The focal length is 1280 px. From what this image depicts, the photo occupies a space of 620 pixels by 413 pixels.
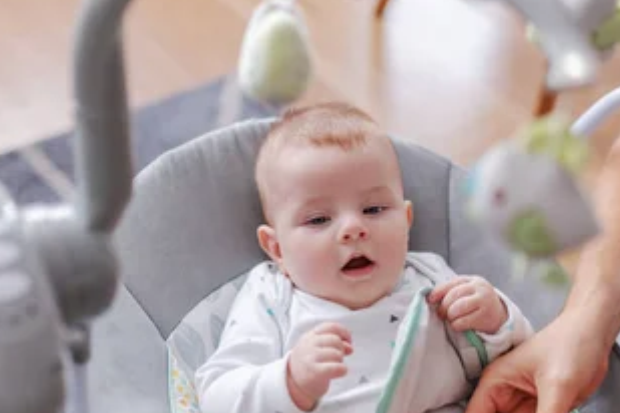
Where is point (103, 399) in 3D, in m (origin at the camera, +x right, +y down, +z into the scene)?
(-0.19, 0.18, 1.17)

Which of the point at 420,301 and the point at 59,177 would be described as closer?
the point at 420,301

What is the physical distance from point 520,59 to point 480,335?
4.48 feet

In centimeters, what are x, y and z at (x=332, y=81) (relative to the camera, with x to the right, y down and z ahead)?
(4, -24, 245)

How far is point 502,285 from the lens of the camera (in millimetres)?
1420

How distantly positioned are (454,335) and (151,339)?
301mm

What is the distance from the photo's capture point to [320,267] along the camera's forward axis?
132 centimetres

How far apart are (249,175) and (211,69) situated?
3.47 ft

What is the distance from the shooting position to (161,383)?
123 cm

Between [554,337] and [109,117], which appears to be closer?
[109,117]

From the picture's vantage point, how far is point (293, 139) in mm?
1348

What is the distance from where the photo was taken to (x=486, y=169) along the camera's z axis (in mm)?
687

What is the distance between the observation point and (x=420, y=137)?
233cm

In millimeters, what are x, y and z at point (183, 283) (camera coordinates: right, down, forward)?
(-136, 83, 1378)

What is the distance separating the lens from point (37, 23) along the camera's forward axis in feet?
8.40

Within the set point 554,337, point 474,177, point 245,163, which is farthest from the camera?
point 245,163

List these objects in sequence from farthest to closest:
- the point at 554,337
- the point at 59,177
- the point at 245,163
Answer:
the point at 59,177 → the point at 245,163 → the point at 554,337

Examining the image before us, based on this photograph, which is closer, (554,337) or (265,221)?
(554,337)

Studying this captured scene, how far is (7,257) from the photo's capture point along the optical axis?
723 millimetres

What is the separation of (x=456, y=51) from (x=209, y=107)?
54cm

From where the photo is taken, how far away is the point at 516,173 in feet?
2.22

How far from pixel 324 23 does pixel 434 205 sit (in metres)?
1.22

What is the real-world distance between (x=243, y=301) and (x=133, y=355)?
16 cm
